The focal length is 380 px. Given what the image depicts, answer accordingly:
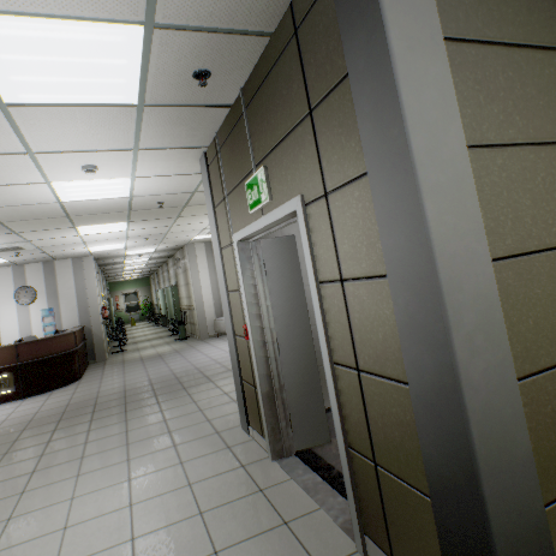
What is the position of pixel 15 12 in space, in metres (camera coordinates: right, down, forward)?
(-1.40, -1.41, 1.88)

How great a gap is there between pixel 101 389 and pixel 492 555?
7.90 metres

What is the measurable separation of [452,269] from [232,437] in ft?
11.9

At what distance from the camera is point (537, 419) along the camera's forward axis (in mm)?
1696

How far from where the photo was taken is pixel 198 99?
3.14 meters

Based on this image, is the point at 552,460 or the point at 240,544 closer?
the point at 552,460

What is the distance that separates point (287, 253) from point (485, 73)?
2.42 metres

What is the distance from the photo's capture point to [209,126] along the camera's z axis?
147 inches

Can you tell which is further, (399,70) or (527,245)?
(527,245)

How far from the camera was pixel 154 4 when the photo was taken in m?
2.00

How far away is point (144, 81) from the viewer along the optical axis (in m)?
2.74

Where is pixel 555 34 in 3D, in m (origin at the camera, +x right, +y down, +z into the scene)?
(1.44, -1.27, 1.96)

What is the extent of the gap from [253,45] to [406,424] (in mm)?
2498

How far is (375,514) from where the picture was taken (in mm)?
2295

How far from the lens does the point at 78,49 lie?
7.35 feet

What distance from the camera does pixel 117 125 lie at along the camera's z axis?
3.35 metres

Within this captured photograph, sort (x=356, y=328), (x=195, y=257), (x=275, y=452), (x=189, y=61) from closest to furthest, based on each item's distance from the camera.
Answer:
(x=356, y=328), (x=189, y=61), (x=275, y=452), (x=195, y=257)

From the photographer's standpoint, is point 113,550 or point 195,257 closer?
point 113,550

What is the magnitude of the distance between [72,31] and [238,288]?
8.60ft

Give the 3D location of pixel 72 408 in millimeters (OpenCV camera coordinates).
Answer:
(-3617, 2271, 6796)

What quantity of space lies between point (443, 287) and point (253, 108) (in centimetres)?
214

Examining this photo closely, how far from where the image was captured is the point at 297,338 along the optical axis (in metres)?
3.89

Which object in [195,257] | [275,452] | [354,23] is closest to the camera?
[354,23]
